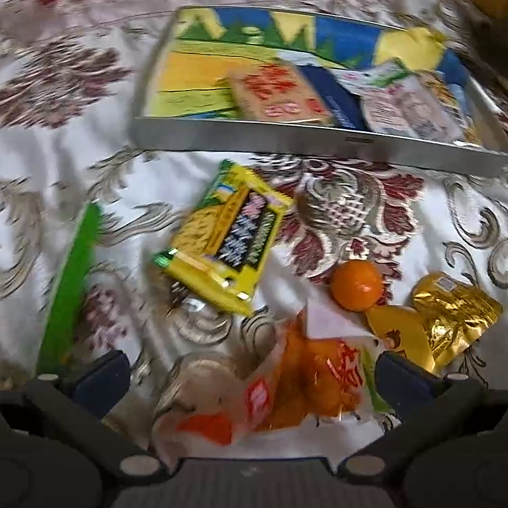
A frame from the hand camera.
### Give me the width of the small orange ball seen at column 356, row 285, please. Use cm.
3.6

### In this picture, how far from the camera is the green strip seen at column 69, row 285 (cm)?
19.6

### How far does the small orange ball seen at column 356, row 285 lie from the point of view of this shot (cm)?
24.2

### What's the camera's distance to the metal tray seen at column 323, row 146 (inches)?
12.0

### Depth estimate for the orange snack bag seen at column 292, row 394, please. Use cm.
18.7

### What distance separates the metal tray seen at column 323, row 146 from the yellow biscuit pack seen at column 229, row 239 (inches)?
5.5

